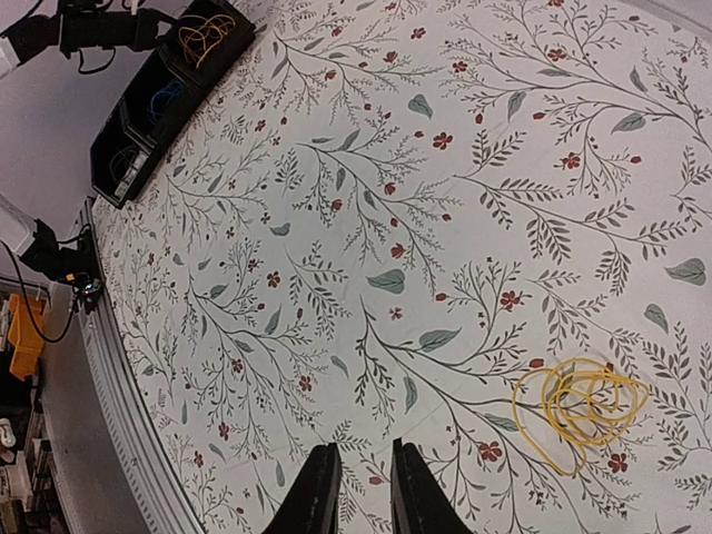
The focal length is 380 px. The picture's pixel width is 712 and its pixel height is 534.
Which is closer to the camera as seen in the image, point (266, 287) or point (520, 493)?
point (520, 493)

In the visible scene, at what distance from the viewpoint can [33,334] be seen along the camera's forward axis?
71.8cm

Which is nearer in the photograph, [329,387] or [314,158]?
[329,387]

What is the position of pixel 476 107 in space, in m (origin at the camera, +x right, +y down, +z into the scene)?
(0.100, -0.133, 0.291)

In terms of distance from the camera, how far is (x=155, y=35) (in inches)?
17.85

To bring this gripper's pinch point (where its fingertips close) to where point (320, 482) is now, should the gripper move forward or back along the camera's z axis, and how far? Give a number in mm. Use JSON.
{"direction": "back", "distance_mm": 17}

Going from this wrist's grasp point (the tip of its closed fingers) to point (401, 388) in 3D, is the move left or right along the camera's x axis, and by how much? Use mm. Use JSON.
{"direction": "right", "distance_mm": 31}

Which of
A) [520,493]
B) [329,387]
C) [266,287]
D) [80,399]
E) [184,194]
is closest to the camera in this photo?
[520,493]

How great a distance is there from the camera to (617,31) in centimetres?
23.4

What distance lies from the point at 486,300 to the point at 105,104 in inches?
32.04

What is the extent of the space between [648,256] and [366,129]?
264 mm

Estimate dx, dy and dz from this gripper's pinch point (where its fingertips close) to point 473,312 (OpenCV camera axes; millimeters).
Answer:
(81, -19, 166)

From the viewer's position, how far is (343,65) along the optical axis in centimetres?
38.2

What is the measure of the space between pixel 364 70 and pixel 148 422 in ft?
1.668

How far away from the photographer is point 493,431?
232 millimetres

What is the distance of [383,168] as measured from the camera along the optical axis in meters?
0.324

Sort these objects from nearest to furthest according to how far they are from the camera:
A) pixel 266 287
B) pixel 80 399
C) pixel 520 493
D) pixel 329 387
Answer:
pixel 520 493 < pixel 329 387 < pixel 266 287 < pixel 80 399

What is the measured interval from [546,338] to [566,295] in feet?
0.105

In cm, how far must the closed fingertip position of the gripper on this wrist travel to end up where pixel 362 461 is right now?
20.7

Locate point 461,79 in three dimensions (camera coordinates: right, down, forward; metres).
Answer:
(0.093, -0.166, 0.304)

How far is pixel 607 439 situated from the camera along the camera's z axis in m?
0.191

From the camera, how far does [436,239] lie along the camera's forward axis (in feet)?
0.936

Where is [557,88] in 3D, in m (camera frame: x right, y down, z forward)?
(0.163, -0.143, 0.257)

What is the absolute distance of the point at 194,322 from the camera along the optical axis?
0.409m

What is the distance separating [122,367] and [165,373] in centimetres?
13.0

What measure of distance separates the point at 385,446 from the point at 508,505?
0.341 ft

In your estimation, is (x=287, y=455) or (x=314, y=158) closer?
(x=287, y=455)
